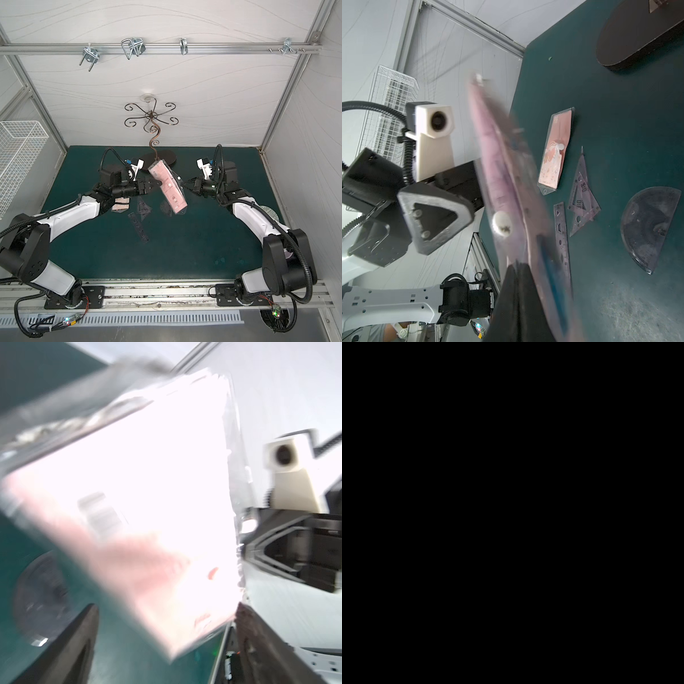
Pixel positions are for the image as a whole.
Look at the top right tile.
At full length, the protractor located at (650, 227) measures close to 0.092 metres.
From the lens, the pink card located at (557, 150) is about 0.413 metres away.
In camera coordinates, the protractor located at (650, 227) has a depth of 0.239 metres.
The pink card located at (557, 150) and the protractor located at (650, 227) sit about 0.216 metres from each other.
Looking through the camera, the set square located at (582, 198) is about 0.340 metres away.
